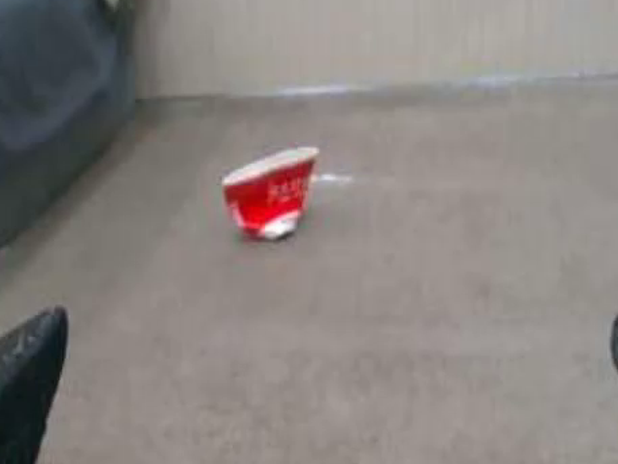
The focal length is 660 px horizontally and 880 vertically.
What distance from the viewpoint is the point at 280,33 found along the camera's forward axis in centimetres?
149.8

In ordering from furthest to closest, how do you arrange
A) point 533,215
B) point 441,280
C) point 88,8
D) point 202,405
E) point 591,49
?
point 591,49 → point 88,8 → point 533,215 → point 441,280 → point 202,405

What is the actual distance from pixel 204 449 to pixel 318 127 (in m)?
0.791

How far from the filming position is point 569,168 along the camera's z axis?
1110mm

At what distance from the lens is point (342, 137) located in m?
1.282

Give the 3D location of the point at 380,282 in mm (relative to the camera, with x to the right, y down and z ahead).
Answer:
(90, 50, 853)

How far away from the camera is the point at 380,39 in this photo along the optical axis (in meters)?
1.486

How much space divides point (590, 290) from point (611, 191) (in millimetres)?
261

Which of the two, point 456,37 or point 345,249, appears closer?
point 345,249

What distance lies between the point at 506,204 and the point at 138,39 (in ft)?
2.963

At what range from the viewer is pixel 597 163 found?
1.124 meters

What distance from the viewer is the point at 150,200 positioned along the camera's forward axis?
1111mm

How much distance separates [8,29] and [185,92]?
0.607 meters

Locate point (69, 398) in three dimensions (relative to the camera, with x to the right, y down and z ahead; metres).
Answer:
(-0.260, 0.135, 0.692)

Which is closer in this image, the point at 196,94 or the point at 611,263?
the point at 611,263

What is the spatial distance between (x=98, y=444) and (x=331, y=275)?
359 millimetres

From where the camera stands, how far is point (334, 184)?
1.113 m

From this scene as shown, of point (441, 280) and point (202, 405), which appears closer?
point (202, 405)

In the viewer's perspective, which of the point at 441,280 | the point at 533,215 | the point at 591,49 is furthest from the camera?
the point at 591,49

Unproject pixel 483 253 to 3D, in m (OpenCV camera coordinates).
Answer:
(0.229, 0.024, 0.898)

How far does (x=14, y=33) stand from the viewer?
98.2 cm

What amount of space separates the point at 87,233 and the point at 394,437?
0.614 m

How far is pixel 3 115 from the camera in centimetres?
93.5
